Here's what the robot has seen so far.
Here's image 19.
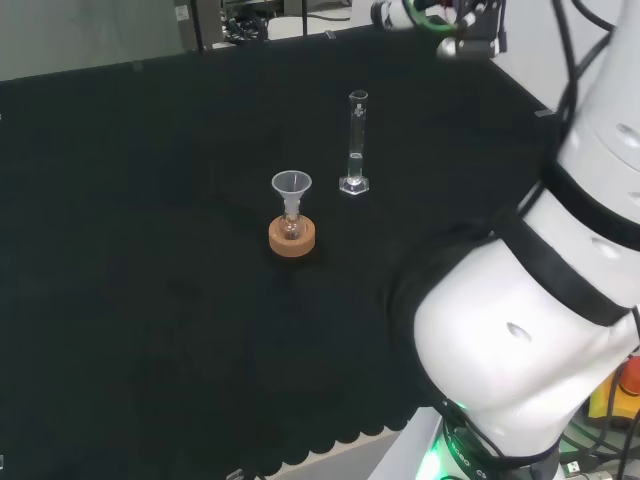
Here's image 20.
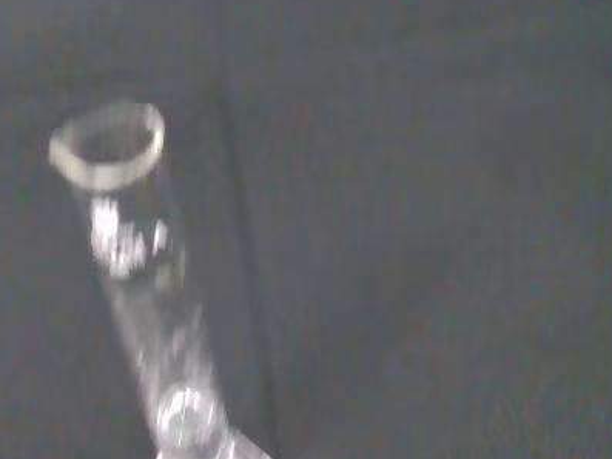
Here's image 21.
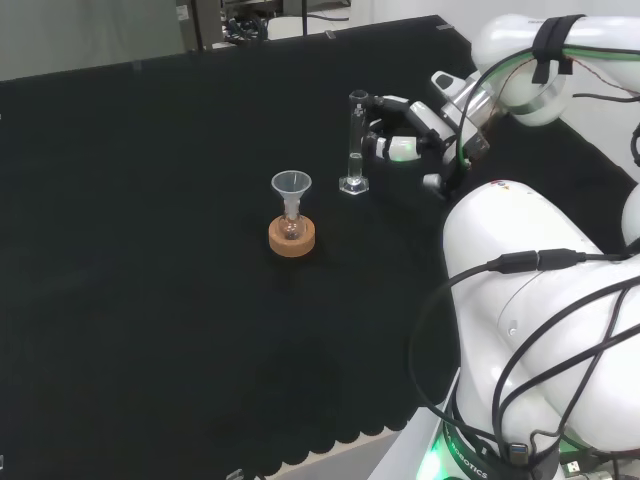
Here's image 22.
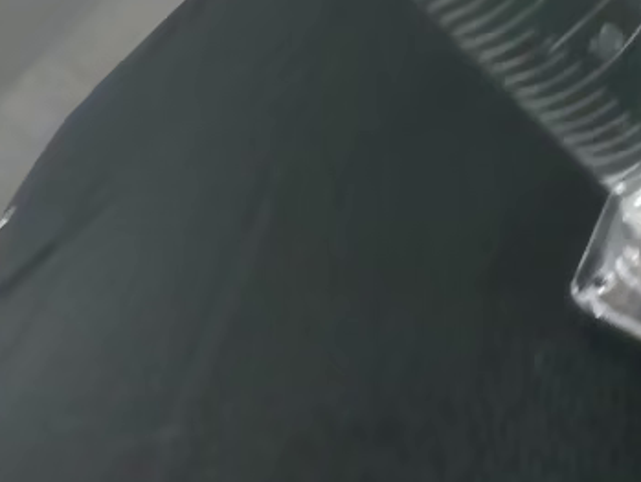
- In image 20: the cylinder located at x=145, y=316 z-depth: 283 millimeters
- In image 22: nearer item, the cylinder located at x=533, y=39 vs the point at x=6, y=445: the cylinder located at x=533, y=39
